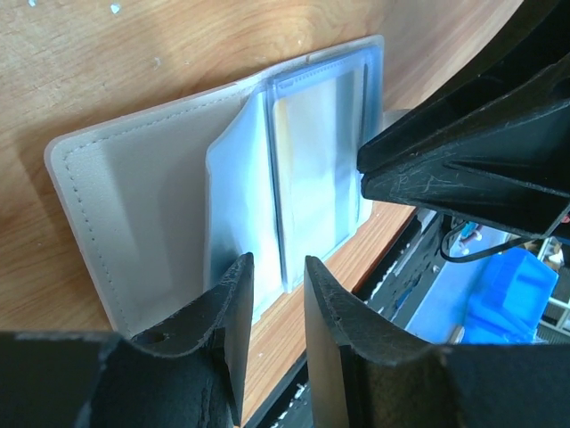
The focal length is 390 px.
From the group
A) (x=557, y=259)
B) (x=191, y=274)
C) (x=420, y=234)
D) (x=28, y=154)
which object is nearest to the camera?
(x=28, y=154)

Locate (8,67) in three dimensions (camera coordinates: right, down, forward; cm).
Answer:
(-5.8, -3.1, 8.0)

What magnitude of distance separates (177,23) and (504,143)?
0.123m

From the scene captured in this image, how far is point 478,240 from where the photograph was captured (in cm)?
56.1

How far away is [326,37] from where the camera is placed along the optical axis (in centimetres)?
15.6

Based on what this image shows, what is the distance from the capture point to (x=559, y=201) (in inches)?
5.98

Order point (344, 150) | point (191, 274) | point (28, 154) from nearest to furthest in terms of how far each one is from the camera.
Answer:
point (28, 154) < point (191, 274) < point (344, 150)

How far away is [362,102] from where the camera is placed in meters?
0.185

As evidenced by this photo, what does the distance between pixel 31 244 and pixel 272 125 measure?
85mm

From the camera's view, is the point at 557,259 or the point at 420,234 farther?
the point at 557,259

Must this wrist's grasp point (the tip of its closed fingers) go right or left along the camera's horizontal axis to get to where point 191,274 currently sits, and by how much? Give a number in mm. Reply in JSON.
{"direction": "left", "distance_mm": 31}

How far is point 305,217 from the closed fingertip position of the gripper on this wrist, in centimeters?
3.4

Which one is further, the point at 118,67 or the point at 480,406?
the point at 118,67

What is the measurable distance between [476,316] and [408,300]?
1.360 feet

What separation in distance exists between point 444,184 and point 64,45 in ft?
0.463

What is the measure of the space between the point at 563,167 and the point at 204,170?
13.7 cm

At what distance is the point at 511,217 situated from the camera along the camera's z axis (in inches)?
6.52

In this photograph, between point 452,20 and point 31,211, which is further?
point 452,20

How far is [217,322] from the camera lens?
0.083 m

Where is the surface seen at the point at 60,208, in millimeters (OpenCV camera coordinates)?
(-57, -1, 97)

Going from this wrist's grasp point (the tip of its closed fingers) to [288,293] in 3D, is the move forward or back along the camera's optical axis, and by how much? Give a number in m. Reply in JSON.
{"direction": "forward", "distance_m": 0.050}

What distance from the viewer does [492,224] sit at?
0.167 m

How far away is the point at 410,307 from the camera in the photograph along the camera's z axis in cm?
38.7

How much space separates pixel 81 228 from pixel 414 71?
0.203 m

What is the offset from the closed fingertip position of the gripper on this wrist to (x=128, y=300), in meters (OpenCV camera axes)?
(-0.047, 0.008, -0.029)

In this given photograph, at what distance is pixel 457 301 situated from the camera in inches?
24.11

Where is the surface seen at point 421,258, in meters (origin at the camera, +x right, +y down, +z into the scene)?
(0.130, 0.042, 0.368)
